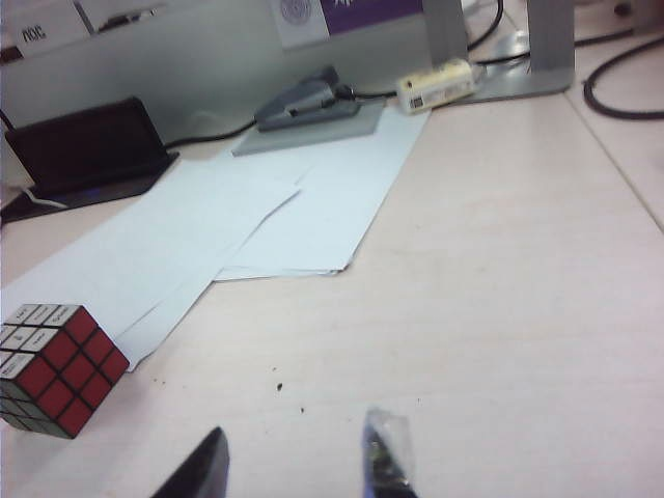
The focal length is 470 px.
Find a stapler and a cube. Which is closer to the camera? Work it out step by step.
Stapler: at (307, 103), depth ≈ 58.1 cm
Cube: at (60, 363), depth ≈ 27.7 cm
Compare the depths: 27.7 < 58.1
Answer: cube
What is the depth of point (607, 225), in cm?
30.1
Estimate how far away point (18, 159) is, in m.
0.717
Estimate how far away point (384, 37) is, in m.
0.560
